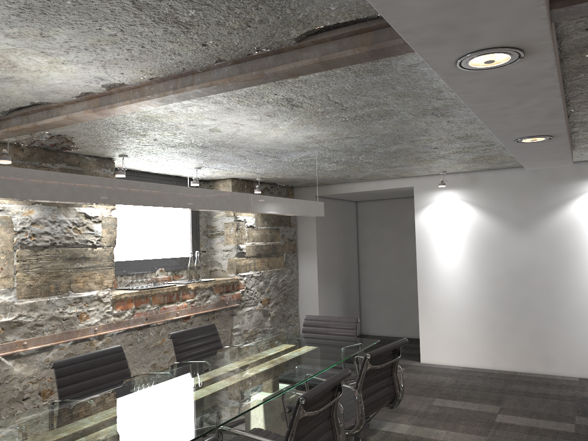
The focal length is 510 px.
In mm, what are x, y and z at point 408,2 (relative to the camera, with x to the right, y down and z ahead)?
(275, -524, 1221)

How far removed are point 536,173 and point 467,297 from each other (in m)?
1.51

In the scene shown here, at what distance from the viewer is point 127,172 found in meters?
4.70

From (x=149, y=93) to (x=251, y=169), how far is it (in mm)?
2750

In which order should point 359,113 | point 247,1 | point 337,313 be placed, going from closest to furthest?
point 247,1 < point 359,113 < point 337,313

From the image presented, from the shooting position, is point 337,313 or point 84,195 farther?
point 337,313

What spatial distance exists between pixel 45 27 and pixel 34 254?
227 centimetres

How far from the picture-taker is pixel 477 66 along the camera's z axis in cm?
170

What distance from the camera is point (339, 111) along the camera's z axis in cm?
280

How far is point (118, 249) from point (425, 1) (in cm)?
396

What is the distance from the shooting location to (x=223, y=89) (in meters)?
2.04

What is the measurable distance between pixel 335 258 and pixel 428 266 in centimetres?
153

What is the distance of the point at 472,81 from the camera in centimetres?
187

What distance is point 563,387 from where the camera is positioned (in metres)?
4.77

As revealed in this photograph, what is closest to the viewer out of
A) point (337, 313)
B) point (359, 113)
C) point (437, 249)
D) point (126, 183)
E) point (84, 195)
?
point (84, 195)

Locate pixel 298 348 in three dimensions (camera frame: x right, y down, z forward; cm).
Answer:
(3, 88, 348)

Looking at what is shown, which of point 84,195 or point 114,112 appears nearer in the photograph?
point 84,195

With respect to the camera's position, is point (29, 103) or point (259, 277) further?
point (259, 277)

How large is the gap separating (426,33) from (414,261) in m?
6.13

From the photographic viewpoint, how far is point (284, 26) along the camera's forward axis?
5.46ft

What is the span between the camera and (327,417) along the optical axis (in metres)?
2.39

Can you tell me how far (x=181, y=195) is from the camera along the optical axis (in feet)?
8.39

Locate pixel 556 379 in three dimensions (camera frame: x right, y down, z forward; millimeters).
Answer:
(2586, 1569, 5013)
